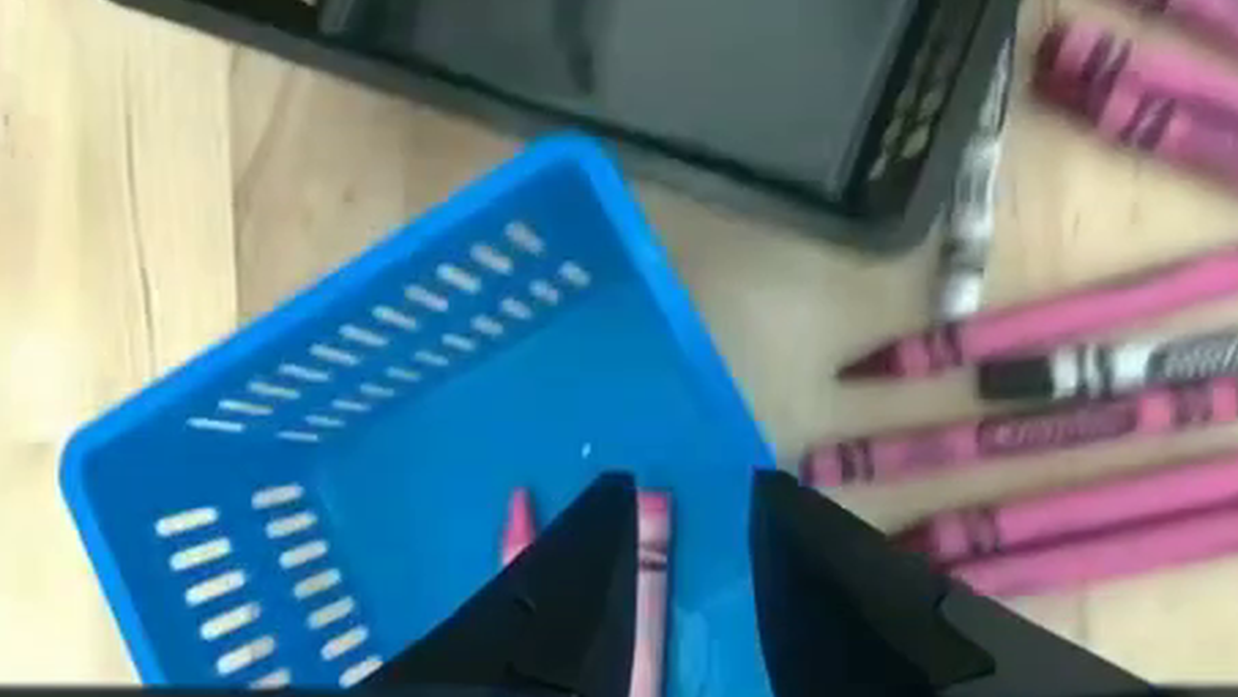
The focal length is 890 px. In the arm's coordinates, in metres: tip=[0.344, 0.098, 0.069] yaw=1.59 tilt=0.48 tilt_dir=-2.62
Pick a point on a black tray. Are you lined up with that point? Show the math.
Black tray: pixel (736, 6)
Spot straight below the gripper: (763, 464)
Gap right in the image ~ -0.005 m
Gap up in the image ~ 0.096 m
Image right, in the arm's axes = (cos(yaw), sin(yaw)) = (cos(1.59), sin(1.59)) = (-0.019, 1.000)
Image up, in the arm's axes = (-sin(yaw), cos(yaw)) = (-1.000, -0.019)
Move = gap right * image right + gap up * image up = -0.005 * (-0.019, 1.000) + 0.096 * (-1.000, -0.019) = (-0.096, -0.007) m
Goal = tip + move = (0.344, 0.098) + (-0.096, -0.007) = (0.248, 0.091) m
Distance to move = sqrt((-0.096)**2 + (-0.007)**2) = 0.096 m
Lined up (within 0.02 m)? 0.096 >= 0.02, so no
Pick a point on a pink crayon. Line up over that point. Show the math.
Pink crayon: pixel (1034, 520)
Spot straight below the gripper: (763, 464)
Gap right in the image ~ 0.051 m
Gap up in the image ~ -0.009 m
Image right, in the arm's axes = (cos(yaw), sin(yaw)) = (cos(1.59), sin(1.59)) = (-0.019, 1.000)
Image up, in the arm's axes = (-sin(yaw), cos(yaw)) = (-1.000, -0.019)
Move = gap right * image right + gap up * image up = 0.051 * (-0.019, 1.000) + (-0.009) * (-1.000, -0.019) = (0.008, 0.051) m
Goal = tip + move = (0.344, 0.098) + (0.008, 0.051) = (0.352, 0.149) m
Distance to move = sqrt(0.008**2 + 0.051**2) = 0.052 m
Lined up to begin with (within 0.02 m)? 0.052 >= 0.02, so no
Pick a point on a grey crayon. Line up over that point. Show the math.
Grey crayon: pixel (966, 244)
Spot straight below the gripper: (763, 464)
Gap right in the image ~ 0.040 m
Gap up in the image ~ 0.043 m
Image right, in the arm's axes = (cos(yaw), sin(yaw)) = (cos(1.59), sin(1.59)) = (-0.019, 1.000)
Image up, in the arm's axes = (-sin(yaw), cos(yaw)) = (-1.000, -0.019)
Move = gap right * image right + gap up * image up = 0.040 * (-0.019, 1.000) + 0.043 * (-1.000, -0.019) = (-0.044, 0.039) m
Goal = tip + move = (0.344, 0.098) + (-0.044, 0.039) = (0.300, 0.137) m
Distance to move = sqrt((-0.044)**2 + 0.039**2) = 0.059 m
Lined up to begin with (within 0.02 m)? 0.059 >= 0.02, so no
